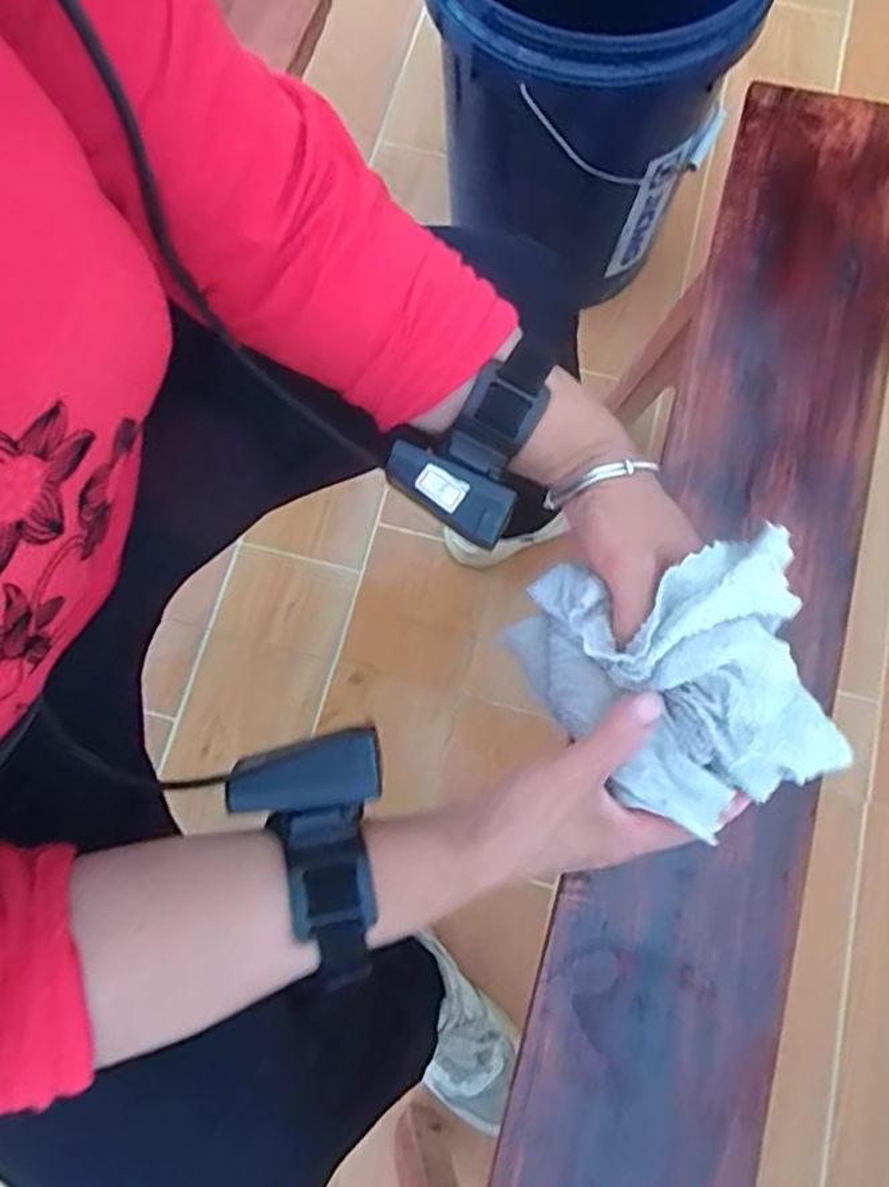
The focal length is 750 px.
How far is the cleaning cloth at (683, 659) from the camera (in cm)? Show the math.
Endpoints: (504, 634), (852, 759)
Physical size ≈ 18.2 cm
Size in the image = sqrt((852 - 504)^2 + (759 - 634)^2) = 370 px
Depth = focal length * physical size / size in the image = 750 * 18.2 / 370 = 36.9 cm
